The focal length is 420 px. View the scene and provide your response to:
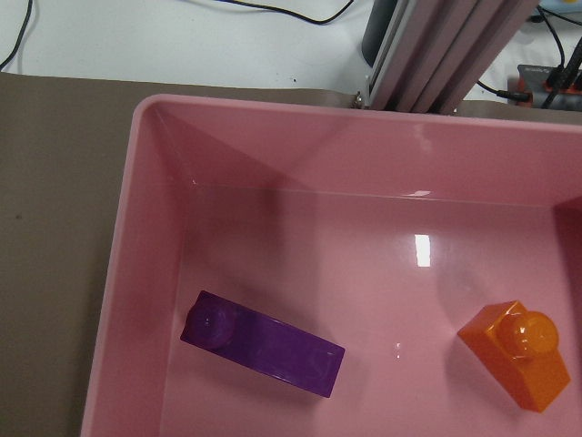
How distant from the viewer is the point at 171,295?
0.283 meters

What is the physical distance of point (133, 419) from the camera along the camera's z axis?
0.730ft

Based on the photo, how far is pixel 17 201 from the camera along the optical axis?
0.305 metres

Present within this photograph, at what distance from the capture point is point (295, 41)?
0.489 metres

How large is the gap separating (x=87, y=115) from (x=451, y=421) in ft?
1.122

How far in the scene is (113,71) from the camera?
0.465 m

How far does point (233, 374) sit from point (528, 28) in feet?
1.716

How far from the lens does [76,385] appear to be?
27.2 centimetres

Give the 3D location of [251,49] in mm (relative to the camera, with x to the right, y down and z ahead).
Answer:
(-46, -195, 483)

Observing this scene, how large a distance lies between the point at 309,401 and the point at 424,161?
0.558 ft

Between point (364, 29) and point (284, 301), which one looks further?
point (364, 29)

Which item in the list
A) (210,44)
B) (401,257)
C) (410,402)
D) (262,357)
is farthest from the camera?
(210,44)

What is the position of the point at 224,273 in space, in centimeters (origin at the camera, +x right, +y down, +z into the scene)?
(-4.7, 3.7, 29.5)

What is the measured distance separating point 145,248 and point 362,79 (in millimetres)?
342

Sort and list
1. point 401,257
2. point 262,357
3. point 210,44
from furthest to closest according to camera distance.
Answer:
point 210,44
point 401,257
point 262,357

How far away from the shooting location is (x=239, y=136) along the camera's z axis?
9.77 inches

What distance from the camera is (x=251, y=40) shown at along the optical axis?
0.486m

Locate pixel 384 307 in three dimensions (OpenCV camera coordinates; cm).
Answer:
(6.4, 6.0, 29.4)

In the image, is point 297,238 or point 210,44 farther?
point 210,44

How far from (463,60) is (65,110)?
290 millimetres

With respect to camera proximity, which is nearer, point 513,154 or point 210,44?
point 513,154

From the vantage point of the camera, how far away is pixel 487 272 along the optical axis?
30.5cm

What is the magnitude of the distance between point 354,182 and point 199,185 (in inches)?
4.45
